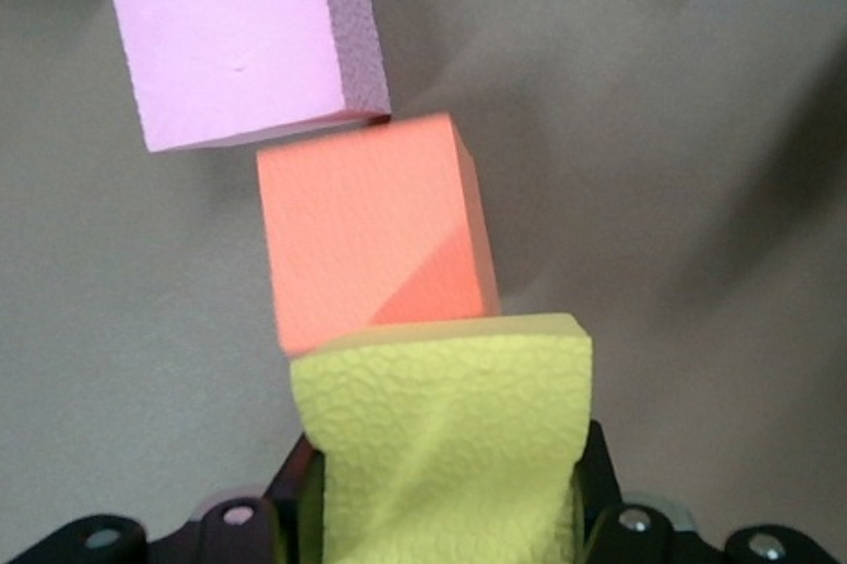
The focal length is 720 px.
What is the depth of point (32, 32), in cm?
27.2
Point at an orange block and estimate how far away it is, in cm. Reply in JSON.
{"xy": [372, 211], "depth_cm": 20.9}
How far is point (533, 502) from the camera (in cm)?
13.2
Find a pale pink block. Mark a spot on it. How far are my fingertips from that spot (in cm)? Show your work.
Where the fingertips would meet: pixel (454, 476), depth ≈ 16.4 cm
Pale pink block: pixel (245, 17), depth ≈ 20.7 cm
Forward = object depth − fingertip depth = 20.7 − 16.4 = 4.3 cm
Right of the fingertips ≈ -6.4 cm
Down from the fingertips ≈ -11.7 cm
Total distance = √(forward² + right² + down²) = √(4.3² + (-6.4)² + (-11.7)²) = 14.0 cm
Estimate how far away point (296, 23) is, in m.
0.21
